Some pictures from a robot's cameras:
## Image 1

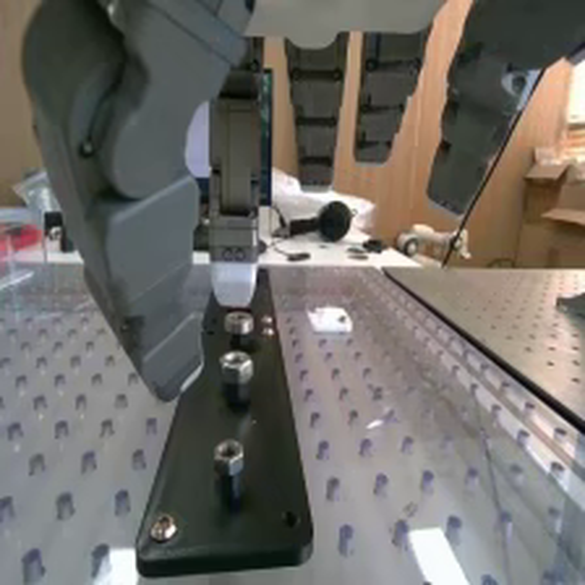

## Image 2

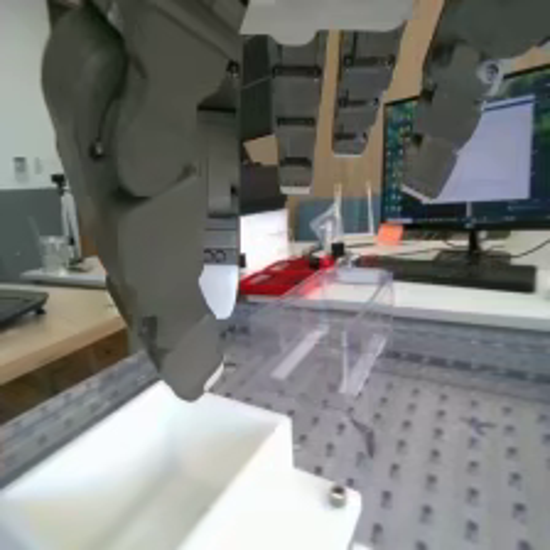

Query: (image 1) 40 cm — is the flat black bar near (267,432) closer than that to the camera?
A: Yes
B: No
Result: A
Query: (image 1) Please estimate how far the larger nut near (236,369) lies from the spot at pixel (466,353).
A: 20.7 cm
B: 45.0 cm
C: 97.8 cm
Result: A
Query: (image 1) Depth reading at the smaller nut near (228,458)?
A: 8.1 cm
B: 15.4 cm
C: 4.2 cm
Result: B
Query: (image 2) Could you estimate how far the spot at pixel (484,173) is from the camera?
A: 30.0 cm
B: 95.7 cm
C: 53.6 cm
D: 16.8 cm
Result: B
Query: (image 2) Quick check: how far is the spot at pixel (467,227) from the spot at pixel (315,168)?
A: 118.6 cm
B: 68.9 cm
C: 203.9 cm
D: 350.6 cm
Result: C
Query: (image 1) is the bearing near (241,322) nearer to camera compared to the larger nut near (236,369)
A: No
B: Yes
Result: A
